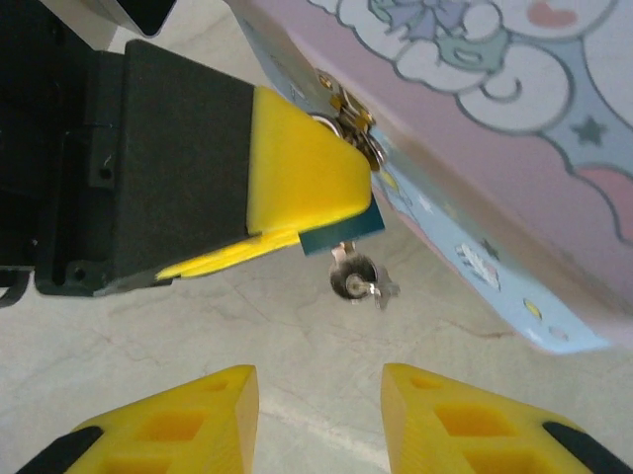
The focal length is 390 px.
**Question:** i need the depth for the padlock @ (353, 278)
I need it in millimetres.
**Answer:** It's roughly 117 millimetres from the lens.

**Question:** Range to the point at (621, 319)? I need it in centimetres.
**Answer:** That's 6.5 centimetres.

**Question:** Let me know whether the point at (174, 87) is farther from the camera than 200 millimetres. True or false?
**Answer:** False.

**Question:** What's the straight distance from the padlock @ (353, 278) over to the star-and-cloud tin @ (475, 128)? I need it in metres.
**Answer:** Straight line: 0.056 metres.

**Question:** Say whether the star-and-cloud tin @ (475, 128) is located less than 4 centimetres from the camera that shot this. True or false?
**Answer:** False.

